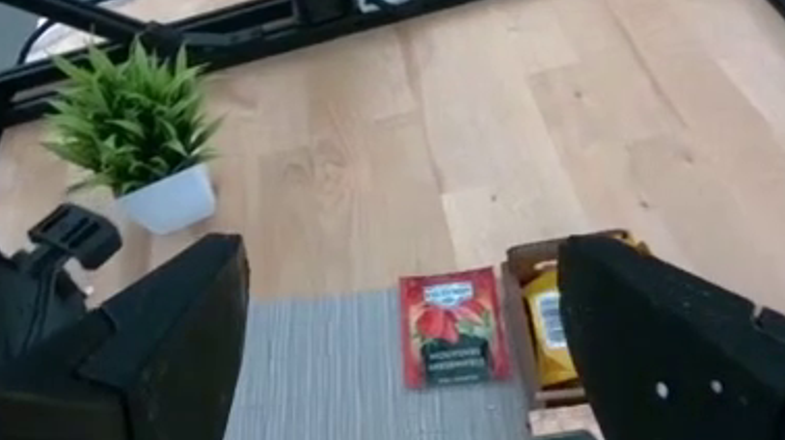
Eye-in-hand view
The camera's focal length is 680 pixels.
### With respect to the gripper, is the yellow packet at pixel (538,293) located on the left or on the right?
I'd say right.

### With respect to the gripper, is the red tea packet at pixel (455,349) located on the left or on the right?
I'd say right.

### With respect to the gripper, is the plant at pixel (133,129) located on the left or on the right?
I'd say left.

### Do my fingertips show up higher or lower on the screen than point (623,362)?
In the photo, the fingertips appear higher than point (623,362).

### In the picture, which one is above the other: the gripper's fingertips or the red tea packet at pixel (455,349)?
In the picture, the gripper's fingertips are above the red tea packet at pixel (455,349).

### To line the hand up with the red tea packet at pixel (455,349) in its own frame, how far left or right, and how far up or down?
It's 0.063 metres to the right and 0.221 metres down in the gripper's frame.

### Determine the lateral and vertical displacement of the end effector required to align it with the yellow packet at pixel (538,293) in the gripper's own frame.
The in-plane displacement from the gripper axis to the yellow packet at pixel (538,293) amounts to 0.105 metres to the right and 0.167 metres down.

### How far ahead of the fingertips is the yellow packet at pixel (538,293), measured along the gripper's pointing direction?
0.238 metres in the pointing direction.

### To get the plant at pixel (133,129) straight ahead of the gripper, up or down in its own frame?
In gripper coordinates, the vertical direction toward the plant at pixel (133,129) is down.

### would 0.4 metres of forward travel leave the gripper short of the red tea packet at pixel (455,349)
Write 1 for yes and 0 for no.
0

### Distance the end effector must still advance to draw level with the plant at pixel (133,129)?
Still 0.342 metres.

